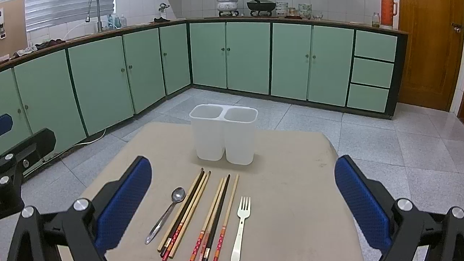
(1) Would the sink tap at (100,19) sit on the left once the photo is rotated through 180 degrees?
Solution: no
(2) Was the camera aimed too far left to have the sink tap centred?
Solution: no
